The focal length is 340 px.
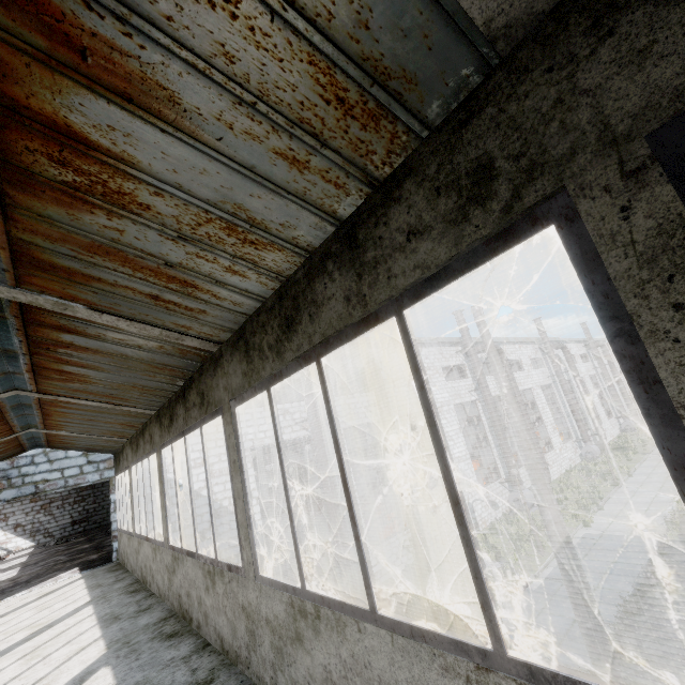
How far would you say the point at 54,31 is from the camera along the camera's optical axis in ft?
3.93

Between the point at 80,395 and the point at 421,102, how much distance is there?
5.80 meters

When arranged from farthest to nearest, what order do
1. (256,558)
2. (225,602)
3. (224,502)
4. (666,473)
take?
(666,473)
(224,502)
(225,602)
(256,558)

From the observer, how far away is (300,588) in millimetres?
2332

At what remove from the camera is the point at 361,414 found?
16.7 m

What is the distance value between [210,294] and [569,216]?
234 centimetres

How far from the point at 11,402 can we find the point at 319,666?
589cm

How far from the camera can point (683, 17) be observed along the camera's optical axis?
883 millimetres

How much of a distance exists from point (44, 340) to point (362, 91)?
3799 millimetres

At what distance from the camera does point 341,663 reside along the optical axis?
198 cm

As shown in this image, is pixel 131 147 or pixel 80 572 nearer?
pixel 131 147

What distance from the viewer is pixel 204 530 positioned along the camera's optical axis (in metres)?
11.1

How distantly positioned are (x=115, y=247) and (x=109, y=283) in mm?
464

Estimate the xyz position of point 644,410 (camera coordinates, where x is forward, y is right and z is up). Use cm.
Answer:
(95, 84, -19)

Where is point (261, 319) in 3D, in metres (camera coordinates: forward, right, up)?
(2.73, -0.64, 0.18)

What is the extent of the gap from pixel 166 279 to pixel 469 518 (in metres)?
2.40

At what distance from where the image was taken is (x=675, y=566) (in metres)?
11.3

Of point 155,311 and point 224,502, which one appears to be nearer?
point 155,311

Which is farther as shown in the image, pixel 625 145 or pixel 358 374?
pixel 358 374

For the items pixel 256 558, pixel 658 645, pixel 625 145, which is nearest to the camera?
pixel 625 145

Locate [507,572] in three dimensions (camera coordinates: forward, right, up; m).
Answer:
(13.28, 6.41, -8.90)

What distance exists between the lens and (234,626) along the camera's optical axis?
320 cm

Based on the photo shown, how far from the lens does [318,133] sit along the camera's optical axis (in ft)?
4.95
